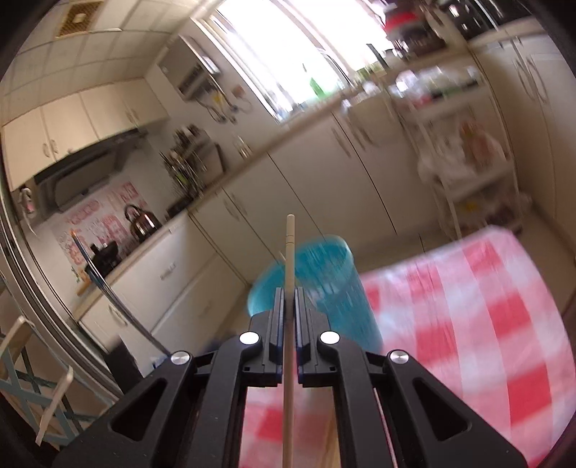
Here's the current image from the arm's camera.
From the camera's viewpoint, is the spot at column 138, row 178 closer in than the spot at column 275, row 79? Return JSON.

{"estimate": false}

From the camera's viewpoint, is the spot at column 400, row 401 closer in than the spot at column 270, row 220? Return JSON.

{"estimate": true}

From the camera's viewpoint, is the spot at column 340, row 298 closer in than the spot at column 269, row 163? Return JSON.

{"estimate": true}

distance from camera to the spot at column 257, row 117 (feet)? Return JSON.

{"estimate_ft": 4.7}

